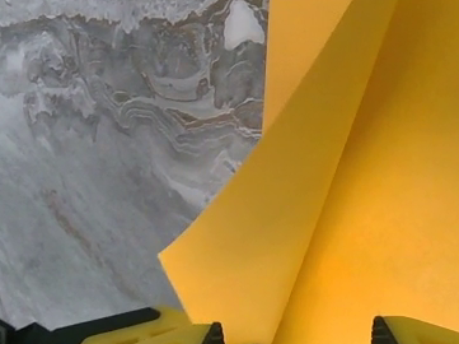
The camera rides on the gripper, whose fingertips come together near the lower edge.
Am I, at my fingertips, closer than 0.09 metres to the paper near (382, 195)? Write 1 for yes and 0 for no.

1

